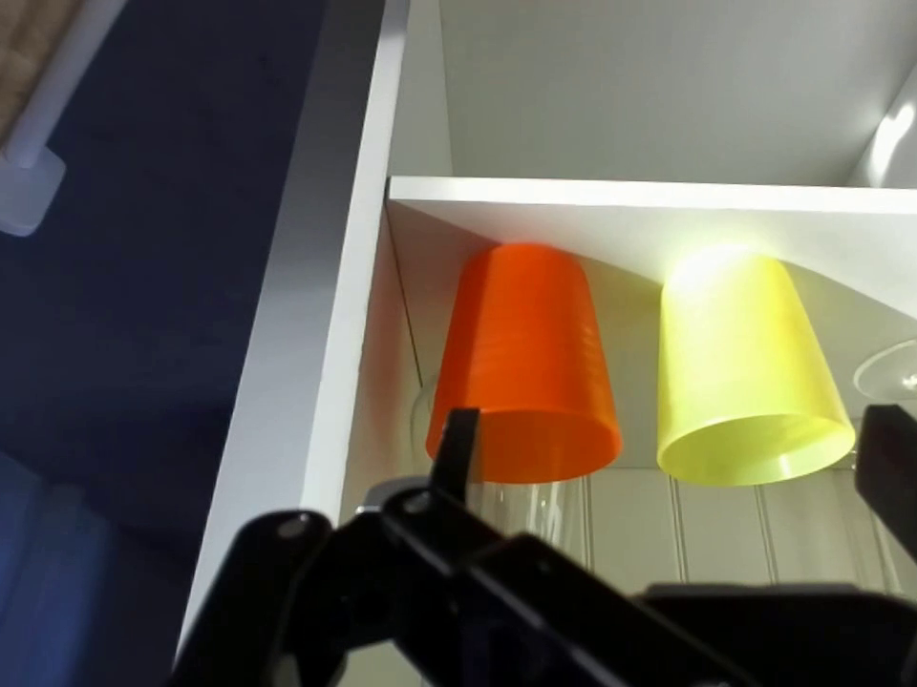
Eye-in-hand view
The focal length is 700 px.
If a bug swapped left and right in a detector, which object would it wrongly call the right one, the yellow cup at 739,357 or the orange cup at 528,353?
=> The orange cup
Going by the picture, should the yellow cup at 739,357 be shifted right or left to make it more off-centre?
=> Right
